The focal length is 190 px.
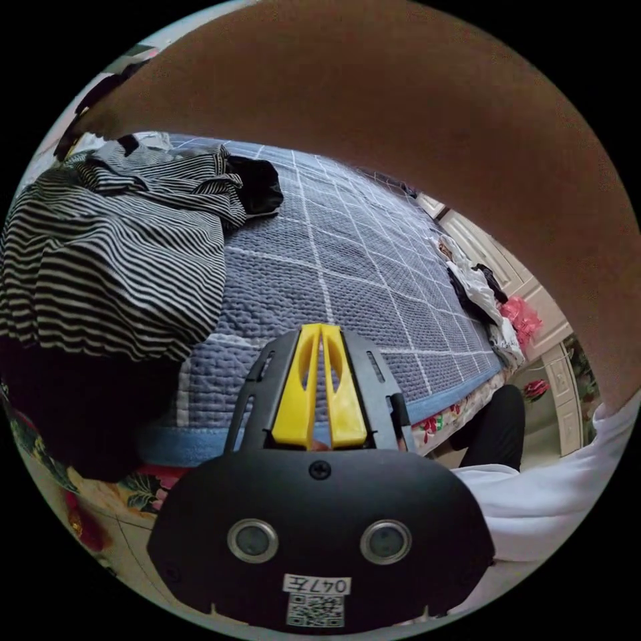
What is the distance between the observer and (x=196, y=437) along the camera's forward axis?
4.47 inches

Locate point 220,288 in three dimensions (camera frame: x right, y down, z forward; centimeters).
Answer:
(-8.6, -3.0, 14.0)

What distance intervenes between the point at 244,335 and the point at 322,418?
0.119m

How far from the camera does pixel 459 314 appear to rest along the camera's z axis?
0.562 metres

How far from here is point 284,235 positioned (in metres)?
0.316

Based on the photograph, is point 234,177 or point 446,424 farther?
point 446,424

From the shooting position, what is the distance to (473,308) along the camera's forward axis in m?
0.629

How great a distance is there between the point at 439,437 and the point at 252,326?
1.164ft

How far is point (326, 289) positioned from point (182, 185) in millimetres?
248

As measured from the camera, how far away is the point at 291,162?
0.642 metres

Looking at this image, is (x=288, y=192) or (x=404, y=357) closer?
(x=404, y=357)

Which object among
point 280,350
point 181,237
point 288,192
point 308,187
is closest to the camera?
point 280,350

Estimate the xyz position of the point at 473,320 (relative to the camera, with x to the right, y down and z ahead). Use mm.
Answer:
(633, -19, 641)

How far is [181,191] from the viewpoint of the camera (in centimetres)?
15.0

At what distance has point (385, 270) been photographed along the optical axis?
0.445 m

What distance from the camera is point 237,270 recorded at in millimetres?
229

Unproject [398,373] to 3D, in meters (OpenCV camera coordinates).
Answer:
(0.113, 0.073, 0.262)

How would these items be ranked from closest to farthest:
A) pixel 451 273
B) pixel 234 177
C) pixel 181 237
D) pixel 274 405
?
pixel 274 405, pixel 181 237, pixel 234 177, pixel 451 273

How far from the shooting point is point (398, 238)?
663 mm

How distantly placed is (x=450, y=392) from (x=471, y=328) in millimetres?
432

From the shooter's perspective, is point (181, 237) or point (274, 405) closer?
point (274, 405)

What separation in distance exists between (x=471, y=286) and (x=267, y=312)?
2.543ft

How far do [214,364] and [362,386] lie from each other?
14.1 centimetres
